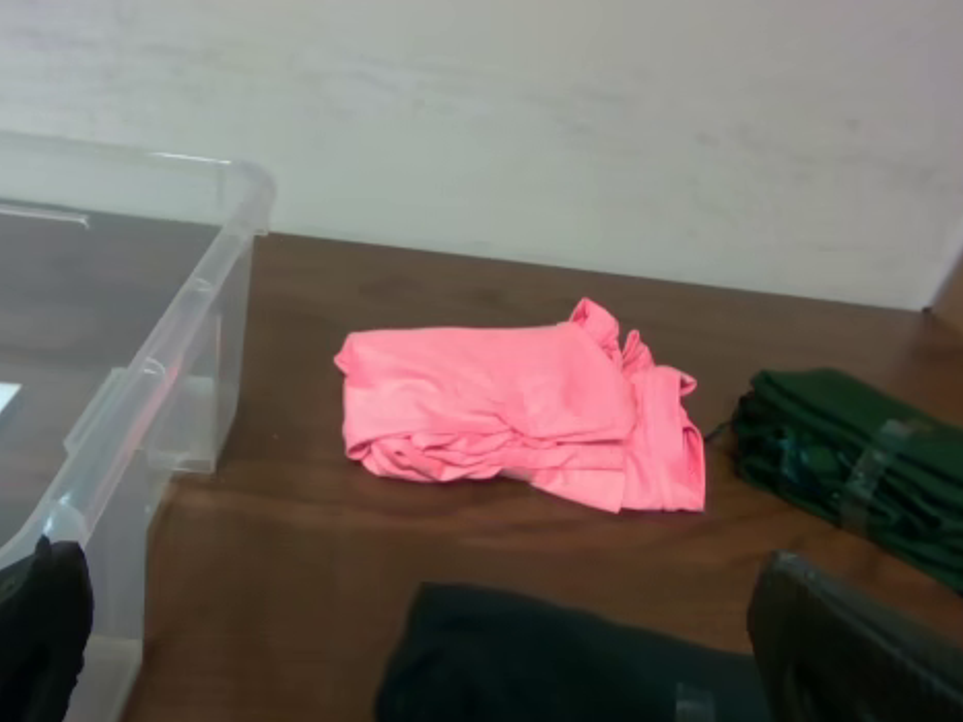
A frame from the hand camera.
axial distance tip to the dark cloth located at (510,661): 10.6 centimeters
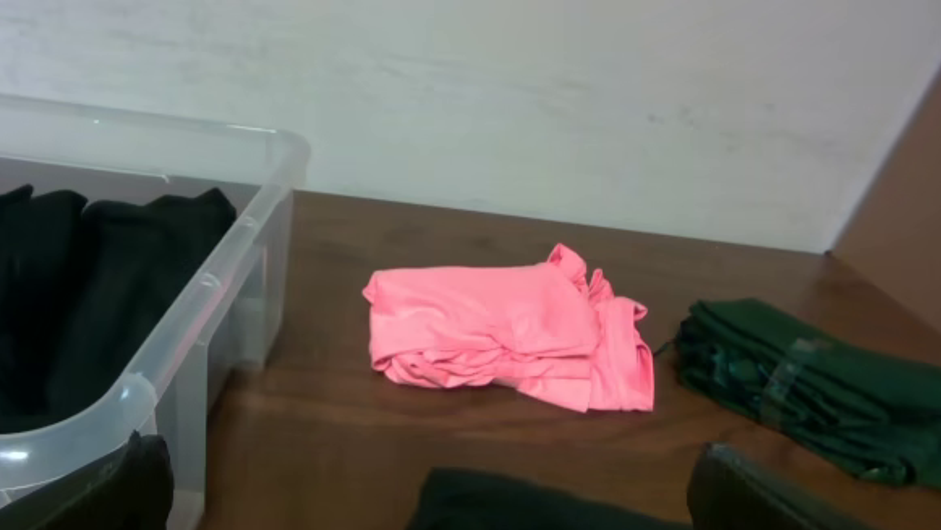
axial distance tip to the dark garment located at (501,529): 10.6 centimeters
